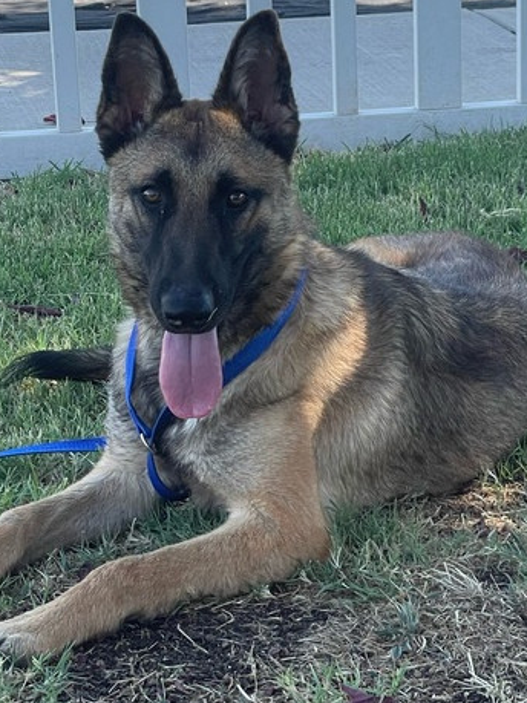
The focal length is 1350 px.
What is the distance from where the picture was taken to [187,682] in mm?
2870

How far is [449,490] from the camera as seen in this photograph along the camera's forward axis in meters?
3.73

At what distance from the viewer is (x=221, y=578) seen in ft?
10.3

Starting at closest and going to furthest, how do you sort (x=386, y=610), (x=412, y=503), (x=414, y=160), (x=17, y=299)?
(x=386, y=610) < (x=412, y=503) < (x=17, y=299) < (x=414, y=160)

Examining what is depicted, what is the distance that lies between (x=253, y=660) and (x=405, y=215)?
306 cm

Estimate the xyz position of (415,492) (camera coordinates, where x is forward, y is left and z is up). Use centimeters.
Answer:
(371, -42, -38)

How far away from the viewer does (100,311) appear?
4749mm

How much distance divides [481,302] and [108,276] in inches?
63.8

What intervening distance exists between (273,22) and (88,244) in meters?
2.12

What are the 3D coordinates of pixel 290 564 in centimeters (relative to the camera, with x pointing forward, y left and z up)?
(321, -6, -50)

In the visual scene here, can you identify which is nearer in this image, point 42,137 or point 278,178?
point 278,178

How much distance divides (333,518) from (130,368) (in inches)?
25.9

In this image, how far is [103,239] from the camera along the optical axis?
17.9 ft

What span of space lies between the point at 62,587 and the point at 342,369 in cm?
91

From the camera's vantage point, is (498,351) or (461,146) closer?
(498,351)

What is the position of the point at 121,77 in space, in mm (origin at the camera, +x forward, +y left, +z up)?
(3504, 371, 716)

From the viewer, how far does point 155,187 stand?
11.1 ft

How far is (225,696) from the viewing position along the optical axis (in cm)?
282

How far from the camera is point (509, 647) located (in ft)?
9.71

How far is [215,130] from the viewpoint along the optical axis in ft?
11.4

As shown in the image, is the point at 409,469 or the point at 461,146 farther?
the point at 461,146

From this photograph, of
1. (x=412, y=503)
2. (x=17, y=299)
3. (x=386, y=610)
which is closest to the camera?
(x=386, y=610)

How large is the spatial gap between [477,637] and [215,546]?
63 cm
